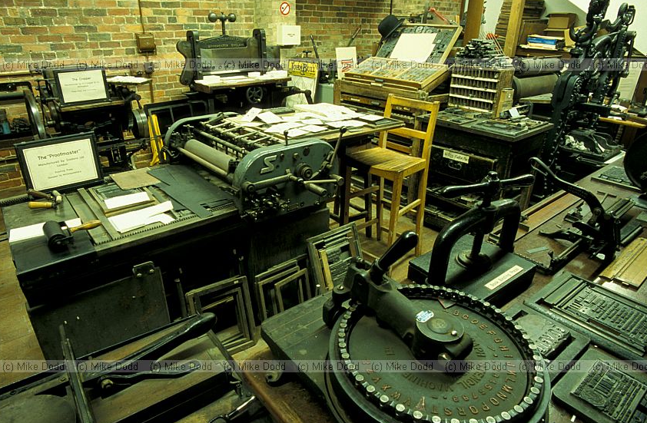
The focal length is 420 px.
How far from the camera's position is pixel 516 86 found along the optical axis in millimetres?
3804

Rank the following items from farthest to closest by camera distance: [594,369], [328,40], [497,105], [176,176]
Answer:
1. [328,40]
2. [497,105]
3. [176,176]
4. [594,369]

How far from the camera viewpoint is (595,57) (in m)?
3.38

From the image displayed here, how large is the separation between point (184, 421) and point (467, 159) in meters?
3.05

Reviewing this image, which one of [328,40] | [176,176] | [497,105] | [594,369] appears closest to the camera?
[594,369]

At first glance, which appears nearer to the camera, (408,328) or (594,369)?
(408,328)

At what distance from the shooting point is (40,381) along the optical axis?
935mm

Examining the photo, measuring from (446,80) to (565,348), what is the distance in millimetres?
3403

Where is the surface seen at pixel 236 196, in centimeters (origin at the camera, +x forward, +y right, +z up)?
(204, -43, 7)

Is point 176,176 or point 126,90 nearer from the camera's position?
point 176,176

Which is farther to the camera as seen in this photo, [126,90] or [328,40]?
[328,40]

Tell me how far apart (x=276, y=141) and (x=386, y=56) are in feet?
8.93

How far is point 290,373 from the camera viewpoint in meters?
0.97

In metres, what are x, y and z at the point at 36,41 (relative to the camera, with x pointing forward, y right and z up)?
(4.21, -2.92, 1.74)

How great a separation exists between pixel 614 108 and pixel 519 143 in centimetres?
211

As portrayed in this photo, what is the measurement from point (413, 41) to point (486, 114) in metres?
1.24

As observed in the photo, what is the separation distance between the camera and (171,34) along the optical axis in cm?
500

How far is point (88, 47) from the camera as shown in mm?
4519

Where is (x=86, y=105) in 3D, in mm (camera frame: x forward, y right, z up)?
(3611, -2069, 924)

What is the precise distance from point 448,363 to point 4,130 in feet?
15.1

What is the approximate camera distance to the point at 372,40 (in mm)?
7040

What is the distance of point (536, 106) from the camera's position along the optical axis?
180 inches

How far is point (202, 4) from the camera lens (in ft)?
16.9
